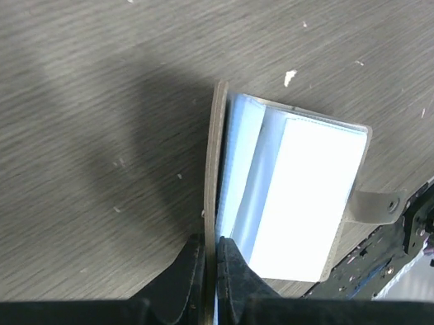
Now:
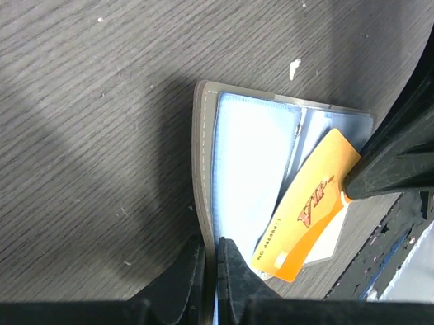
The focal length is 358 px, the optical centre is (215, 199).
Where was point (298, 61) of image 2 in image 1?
[294, 72]
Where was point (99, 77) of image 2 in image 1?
[121, 45]
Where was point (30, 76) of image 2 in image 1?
[68, 32]
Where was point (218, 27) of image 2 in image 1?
[226, 27]
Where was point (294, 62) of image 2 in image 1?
[290, 71]
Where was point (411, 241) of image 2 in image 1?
[389, 271]
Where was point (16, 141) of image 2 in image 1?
[47, 80]
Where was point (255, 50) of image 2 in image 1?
[256, 53]
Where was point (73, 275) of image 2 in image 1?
[70, 206]
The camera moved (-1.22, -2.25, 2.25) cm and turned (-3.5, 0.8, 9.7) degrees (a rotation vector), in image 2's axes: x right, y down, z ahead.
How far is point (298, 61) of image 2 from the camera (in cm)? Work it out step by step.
Same point in image 1: (294, 72)
Lens distortion: small
With the camera's turn undone = (294, 72) rotated by (3.5, -0.8, -9.7) degrees = (266, 36)
Parallax in x = 266 − 298 = -32 px
Pixels from centre = 266 − 215 = 51 px
Depth = (focal length × move right − pixels from centre × move ahead) / parallax = (358 × (-1.22) − 51 × 2.25) / (-32) = (-436.76 − 114.75) / (-32) = -551.51 / (-32) = 17.2 cm
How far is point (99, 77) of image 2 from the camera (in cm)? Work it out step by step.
Same point in image 1: (121, 45)
Lens distortion: small
With the camera's turn undone = (121, 45) rotated by (3.5, -0.8, -9.7) degrees = (86, 37)
Parallax in y = 37 − 77 = -40 px
Pixels from centre = 37 − 199 = -162 px
Depth = (focal length × move down − pixels from centre × move ahead) / parallax = (358 × (-2.25) − (-162) × 2.25) / (-40) = (-805.5 − (-364.5)) / (-40) = -441 / (-40) = 11.0 cm
